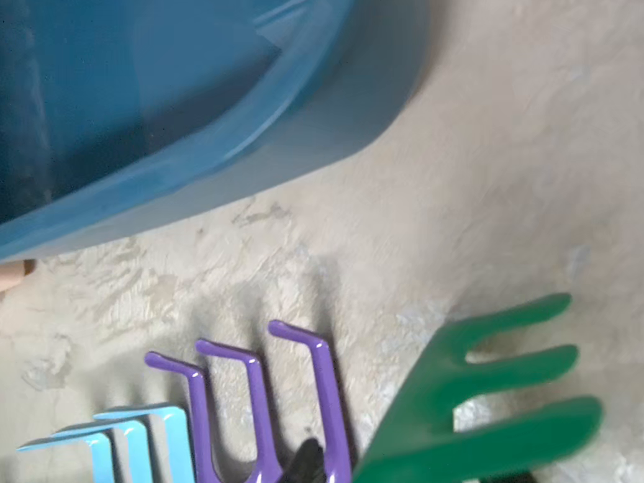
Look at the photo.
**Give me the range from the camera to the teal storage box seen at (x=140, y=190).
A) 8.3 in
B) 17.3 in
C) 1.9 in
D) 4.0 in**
D

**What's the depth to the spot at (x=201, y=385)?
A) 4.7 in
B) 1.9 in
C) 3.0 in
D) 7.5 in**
D

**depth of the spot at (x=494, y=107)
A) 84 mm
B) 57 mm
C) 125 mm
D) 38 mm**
C

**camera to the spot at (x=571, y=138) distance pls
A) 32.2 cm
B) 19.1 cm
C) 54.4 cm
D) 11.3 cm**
D

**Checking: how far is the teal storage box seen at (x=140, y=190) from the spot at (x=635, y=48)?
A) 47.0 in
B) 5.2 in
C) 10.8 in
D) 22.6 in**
B

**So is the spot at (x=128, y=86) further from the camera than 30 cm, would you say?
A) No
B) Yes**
A

